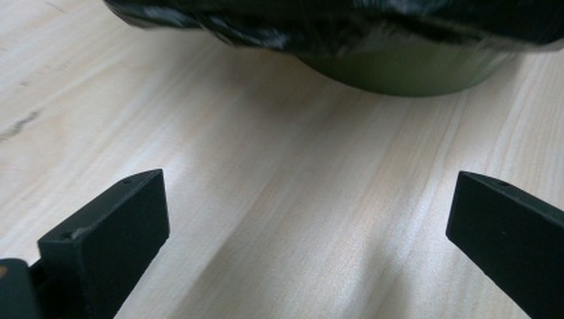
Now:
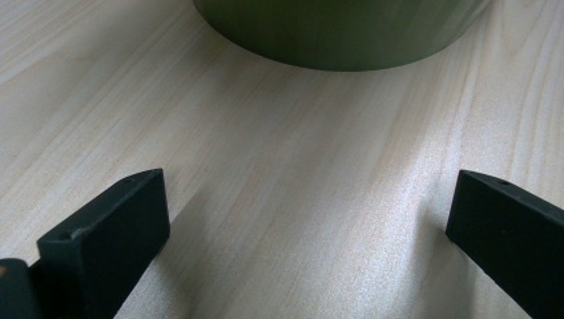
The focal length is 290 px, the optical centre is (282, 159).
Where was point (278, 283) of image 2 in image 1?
[292, 257]
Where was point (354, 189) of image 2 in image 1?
[356, 191]
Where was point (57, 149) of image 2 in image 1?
[123, 140]
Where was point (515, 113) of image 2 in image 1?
[491, 141]
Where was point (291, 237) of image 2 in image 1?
[304, 223]
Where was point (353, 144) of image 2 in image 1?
[357, 155]
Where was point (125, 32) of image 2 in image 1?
[177, 48]
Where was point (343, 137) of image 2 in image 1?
[350, 149]
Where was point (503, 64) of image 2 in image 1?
[486, 100]
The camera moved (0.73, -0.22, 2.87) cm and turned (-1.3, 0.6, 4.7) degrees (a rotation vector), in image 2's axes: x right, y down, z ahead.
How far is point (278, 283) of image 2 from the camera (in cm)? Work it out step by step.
Same point in image 1: (292, 257)
Lens distortion: small
With the camera's turn undone = (292, 257) rotated by (1.3, -0.6, -4.7) degrees = (297, 249)
Shift in y = 249 - 283 = -34 px
Pixels from centre = 249 - 159 = 90 px
Depth = (focal length * move down - pixels from centre * move ahead) / shift = (290 * (-0.22) - 90 * 2.87) / (-34) = (-63.8 - 258.3) / (-34) = -322.1 / (-34) = 9.5 cm
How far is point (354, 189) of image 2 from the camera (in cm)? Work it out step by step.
Same point in image 1: (356, 191)
Lens distortion: small
With the camera's turn undone = (356, 191) rotated by (1.3, -0.6, -4.7) degrees = (355, 178)
Shift in y = 178 - 189 = -11 px
Pixels from centre = 178 - 159 = 19 px
Depth = (focal length * move down - pixels from centre * move ahead) / shift = (290 * (-0.22) - 19 * 2.87) / (-11) = (-63.8 - 54.53) / (-11) = -118.33 / (-11) = 10.8 cm
